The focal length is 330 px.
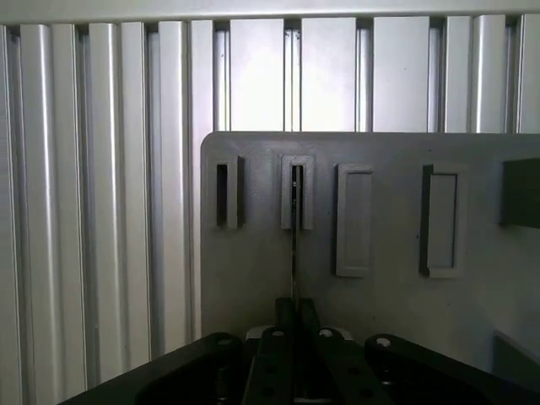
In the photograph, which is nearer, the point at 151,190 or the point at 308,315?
the point at 308,315

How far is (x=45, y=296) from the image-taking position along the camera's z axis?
194mm

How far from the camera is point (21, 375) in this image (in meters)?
0.197

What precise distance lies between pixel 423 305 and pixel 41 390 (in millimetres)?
228

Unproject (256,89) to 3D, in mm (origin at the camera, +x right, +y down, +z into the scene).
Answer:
(-7, -66, 186)

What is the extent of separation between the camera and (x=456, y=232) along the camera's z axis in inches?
6.62

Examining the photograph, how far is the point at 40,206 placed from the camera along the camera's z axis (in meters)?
0.192

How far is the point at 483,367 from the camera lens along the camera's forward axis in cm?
17.9

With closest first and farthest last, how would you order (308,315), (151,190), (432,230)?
(308,315), (432,230), (151,190)

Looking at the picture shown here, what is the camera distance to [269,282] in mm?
182

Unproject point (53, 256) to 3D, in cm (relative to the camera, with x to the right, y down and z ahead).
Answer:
(-12.7, 3.0, 19.3)

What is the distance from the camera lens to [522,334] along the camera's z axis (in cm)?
17.8

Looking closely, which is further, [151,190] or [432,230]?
[151,190]

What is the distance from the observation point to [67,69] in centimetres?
18.8

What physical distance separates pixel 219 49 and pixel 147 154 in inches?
2.87

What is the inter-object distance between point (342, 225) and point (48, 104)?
0.180 metres

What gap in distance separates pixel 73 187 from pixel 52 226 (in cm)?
2.6

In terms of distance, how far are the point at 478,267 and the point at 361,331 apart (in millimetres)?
71

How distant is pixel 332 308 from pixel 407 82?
0.131 m

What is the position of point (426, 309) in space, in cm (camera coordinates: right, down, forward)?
(8.5, 5.6, 17.9)

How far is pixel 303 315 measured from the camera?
13.3 centimetres

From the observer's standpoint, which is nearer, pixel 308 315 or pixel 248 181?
pixel 308 315

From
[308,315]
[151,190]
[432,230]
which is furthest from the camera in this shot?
[151,190]
